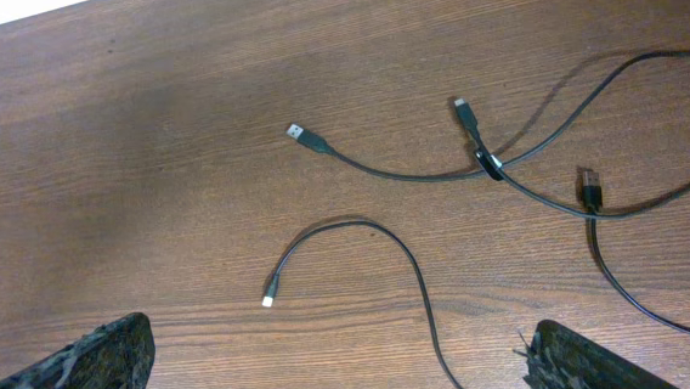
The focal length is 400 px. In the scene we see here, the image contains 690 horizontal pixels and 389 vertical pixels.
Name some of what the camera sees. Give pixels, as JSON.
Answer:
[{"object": "cables", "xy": [475, 136]}]

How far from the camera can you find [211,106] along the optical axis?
418 millimetres

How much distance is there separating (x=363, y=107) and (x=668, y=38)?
274 mm

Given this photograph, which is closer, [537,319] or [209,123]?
[537,319]

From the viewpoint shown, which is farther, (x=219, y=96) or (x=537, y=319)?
(x=219, y=96)

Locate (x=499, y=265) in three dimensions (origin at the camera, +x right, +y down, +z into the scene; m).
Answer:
(0.129, 0.059, 0.326)

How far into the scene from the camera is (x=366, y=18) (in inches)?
15.96

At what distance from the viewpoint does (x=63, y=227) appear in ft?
1.380

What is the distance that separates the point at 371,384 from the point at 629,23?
1.282 feet

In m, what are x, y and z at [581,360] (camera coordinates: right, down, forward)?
(0.046, 0.032, 0.076)

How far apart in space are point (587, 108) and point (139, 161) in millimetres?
441

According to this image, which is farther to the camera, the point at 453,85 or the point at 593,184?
the point at 453,85

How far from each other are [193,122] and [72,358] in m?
0.383

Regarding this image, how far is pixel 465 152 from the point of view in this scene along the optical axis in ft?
1.159

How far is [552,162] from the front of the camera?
0.337 m

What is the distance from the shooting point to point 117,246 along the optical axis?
1.322ft

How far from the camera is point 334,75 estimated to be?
1.304 ft

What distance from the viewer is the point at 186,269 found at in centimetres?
38.2
